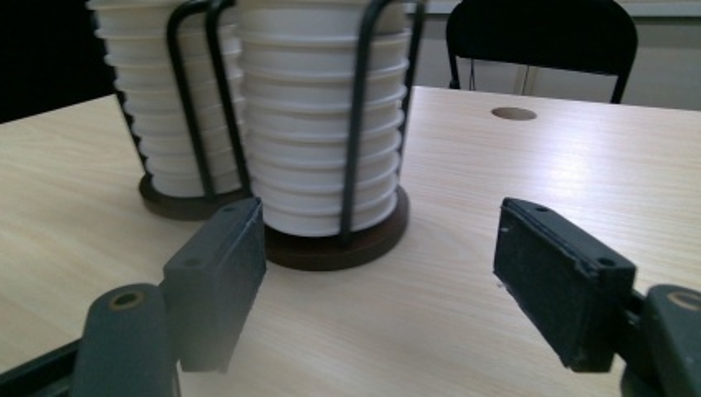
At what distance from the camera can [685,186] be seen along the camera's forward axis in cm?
26.6

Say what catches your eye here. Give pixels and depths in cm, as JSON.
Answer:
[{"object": "ribbed stacks", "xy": [323, 124], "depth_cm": 16.4}]

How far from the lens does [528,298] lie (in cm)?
8.8

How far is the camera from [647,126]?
37.4 cm

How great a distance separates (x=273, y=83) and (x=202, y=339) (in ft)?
0.393

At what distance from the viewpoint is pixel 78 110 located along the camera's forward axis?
1.538ft

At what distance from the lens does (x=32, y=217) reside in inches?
9.79

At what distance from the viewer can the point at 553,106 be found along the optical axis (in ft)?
1.440

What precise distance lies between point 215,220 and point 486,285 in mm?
146

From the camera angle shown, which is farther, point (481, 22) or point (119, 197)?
point (481, 22)

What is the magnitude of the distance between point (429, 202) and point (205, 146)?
0.501 ft

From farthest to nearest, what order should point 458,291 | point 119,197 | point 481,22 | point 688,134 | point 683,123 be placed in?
point 481,22, point 683,123, point 688,134, point 119,197, point 458,291

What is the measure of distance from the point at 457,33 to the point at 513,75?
22.20 inches

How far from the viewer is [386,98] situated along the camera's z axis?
171 mm

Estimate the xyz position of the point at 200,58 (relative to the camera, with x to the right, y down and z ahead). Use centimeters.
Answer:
(-8.4, -7.8, 20.1)

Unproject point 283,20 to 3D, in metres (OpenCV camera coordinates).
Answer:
(-0.027, -0.072, 0.146)

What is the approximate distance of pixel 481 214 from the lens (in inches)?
9.45

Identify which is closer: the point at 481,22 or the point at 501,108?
the point at 501,108
